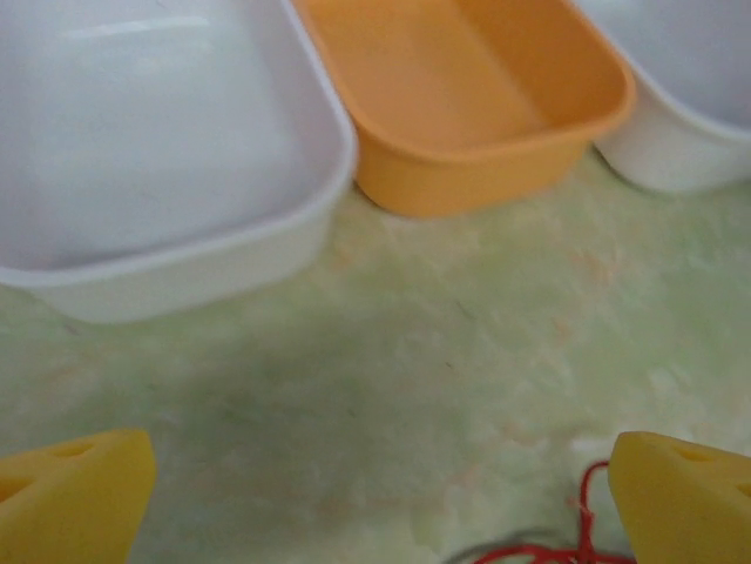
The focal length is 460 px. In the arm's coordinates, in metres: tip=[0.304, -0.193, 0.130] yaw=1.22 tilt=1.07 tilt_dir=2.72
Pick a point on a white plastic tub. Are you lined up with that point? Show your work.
White plastic tub: at (178, 149)
Where the gripper would land if it went straight down: (346, 494)
Gap right in the picture: about -0.108 m
Gap up in the picture: about 0.179 m
Picture right, in the arm's axes = (cos(yaw), sin(yaw)) = (cos(1.22), sin(1.22)) = (0.344, 0.939)
Picture up, in the arm's axes = (-sin(yaw), cos(yaw)) = (-0.939, 0.344)
Move = gap right * picture right + gap up * picture up = -0.108 * (0.344, 0.939) + 0.179 * (-0.939, 0.344) = (-0.205, -0.040) m
Target = tip + move = (0.304, -0.193) + (-0.205, -0.040) = (0.099, -0.233) m
Length of the move = sqrt((-0.205)^2 + (-0.040)^2) = 0.209 m
Lined up (within 0.02 m)? 0.209 >= 0.02, so no
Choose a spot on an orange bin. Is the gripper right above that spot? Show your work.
Orange bin: at (475, 99)
Where the gripper would land if it went straight down: (346, 494)
Gap right in the picture: about 0.077 m
Gap up in the picture: about 0.251 m
Picture right, in the arm's axes = (cos(yaw), sin(yaw)) = (cos(1.22), sin(1.22)) = (0.344, 0.939)
Picture up, in the arm's axes = (-sin(yaw), cos(yaw)) = (-0.939, 0.344)
Move = gap right * picture right + gap up * picture up = 0.077 * (0.344, 0.939) + 0.251 * (-0.939, 0.344) = (-0.209, 0.159) m
Target = tip + move = (0.304, -0.193) + (-0.209, 0.159) = (0.095, -0.034) m
Length of the move = sqrt((-0.209)^2 + 0.159^2) = 0.263 m
Lined up (within 0.02 m)? 0.263 >= 0.02, so no
